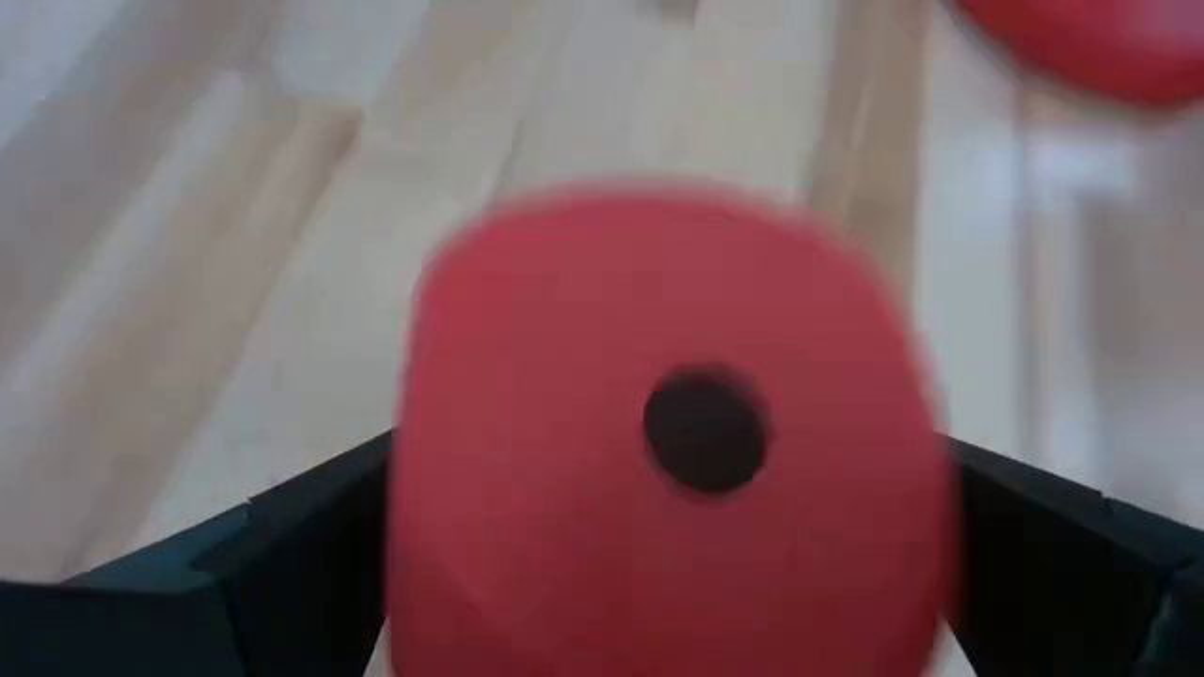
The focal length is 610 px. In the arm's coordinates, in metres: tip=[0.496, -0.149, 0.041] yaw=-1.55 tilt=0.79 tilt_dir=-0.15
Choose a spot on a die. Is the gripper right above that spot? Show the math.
Die: pixel (565, 377)
Spot straight below the gripper: (661, 450)
Gap right in the image ~ -0.021 m
Gap up in the image ~ -0.002 m
Image right, in the arm's axes = (cos(yaw), sin(yaw)) = (cos(-1.55), sin(-1.55)) = (0.021, -1.000)
Image up, in the arm's axes = (-sin(yaw), cos(yaw)) = (1.000, 0.021)
Move = gap right * image right + gap up * image up = -0.021 * (0.021, -1.000) + (-0.002) * (1.000, 0.021) = (-0.002, 0.021) m
New position = tip + move = (0.496, -0.149) + (-0.002, 0.021) = (0.494, -0.128) m
Length of the move = sqrt((-0.002)**2 + 0.021**2) = 0.021 m
Lined up (within 0.02 m)? 0.021 >= 0.02, so no
